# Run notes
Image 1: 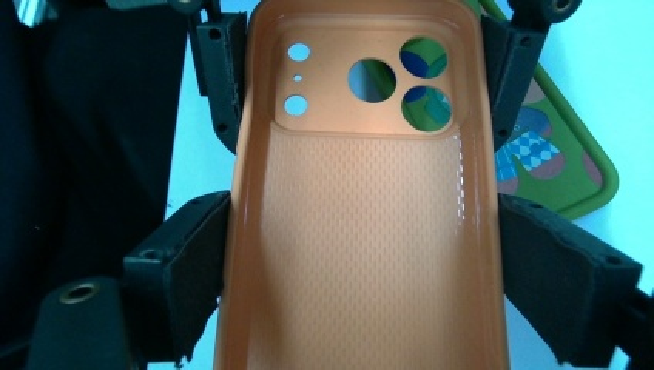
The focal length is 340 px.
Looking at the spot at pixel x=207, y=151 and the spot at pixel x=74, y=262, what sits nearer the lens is the spot at pixel x=207, y=151.
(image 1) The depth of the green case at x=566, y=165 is 5.9 inches.
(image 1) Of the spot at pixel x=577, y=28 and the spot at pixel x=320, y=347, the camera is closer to the spot at pixel x=320, y=347.
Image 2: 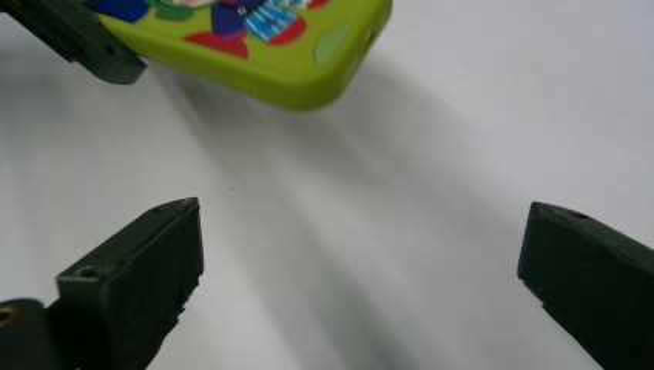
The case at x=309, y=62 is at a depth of 4.3 inches.
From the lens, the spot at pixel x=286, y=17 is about 4.8 inches away.
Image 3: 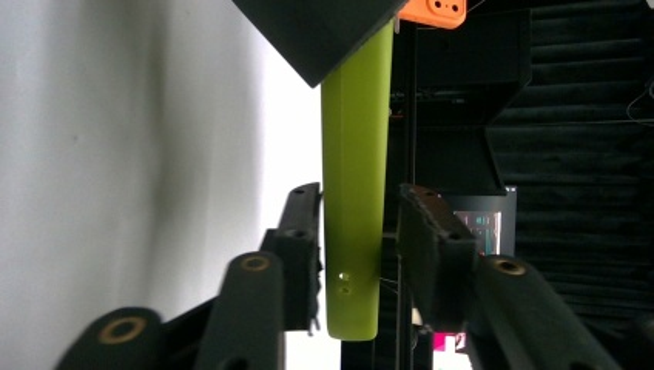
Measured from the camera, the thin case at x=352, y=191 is 3.7 inches away.
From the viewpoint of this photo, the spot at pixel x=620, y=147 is 77.6 inches away.
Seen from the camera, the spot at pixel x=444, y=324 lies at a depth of 3.0 inches.
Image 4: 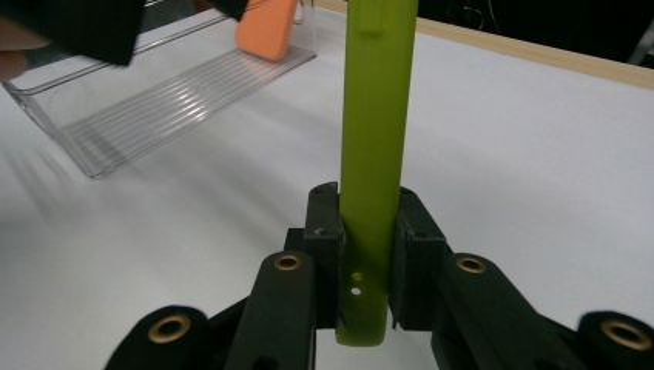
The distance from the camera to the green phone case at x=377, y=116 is 2.9 inches.
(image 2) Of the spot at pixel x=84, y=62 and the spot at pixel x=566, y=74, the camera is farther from the spot at pixel x=566, y=74.
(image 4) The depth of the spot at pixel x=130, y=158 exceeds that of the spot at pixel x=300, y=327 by 8.4 inches.
